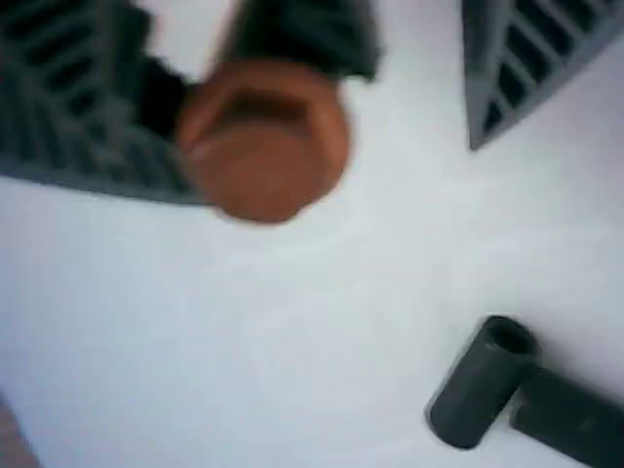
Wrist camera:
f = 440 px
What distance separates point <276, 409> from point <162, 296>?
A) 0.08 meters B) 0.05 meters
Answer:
A
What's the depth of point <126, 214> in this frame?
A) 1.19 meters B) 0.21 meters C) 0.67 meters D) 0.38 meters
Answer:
B
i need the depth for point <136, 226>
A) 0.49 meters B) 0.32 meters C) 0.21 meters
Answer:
C
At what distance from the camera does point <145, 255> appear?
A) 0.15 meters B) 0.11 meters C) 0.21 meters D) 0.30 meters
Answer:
C
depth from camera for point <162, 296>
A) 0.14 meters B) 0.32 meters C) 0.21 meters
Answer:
C
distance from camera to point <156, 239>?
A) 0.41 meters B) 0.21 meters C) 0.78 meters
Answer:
B
